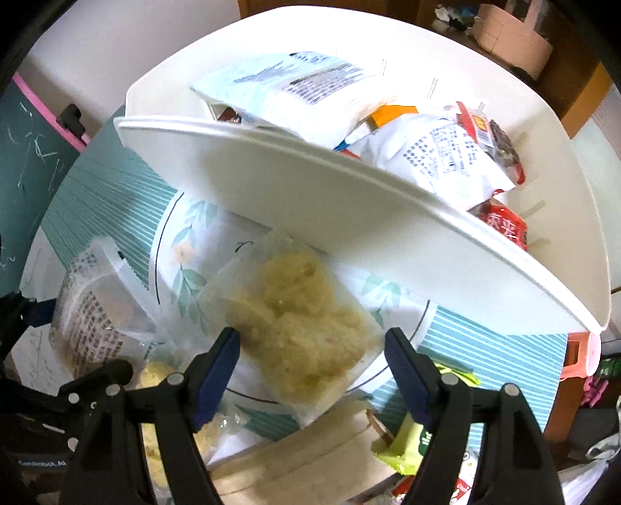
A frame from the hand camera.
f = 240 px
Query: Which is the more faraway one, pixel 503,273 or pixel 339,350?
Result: My answer is pixel 339,350.
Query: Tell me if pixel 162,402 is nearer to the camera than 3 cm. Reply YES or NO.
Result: NO
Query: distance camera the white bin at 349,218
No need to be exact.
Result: About 9 cm.
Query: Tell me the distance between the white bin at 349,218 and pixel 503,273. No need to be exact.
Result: Estimated: 6 cm.
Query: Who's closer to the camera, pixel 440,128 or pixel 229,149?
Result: It's pixel 229,149.
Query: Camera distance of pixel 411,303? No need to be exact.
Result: Around 13 cm.
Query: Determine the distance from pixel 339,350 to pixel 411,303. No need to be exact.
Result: Straight line: 6 cm.
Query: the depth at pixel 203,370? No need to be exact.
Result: About 8 cm.
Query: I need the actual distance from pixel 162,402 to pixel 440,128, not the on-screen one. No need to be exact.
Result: My estimate is 18 cm.
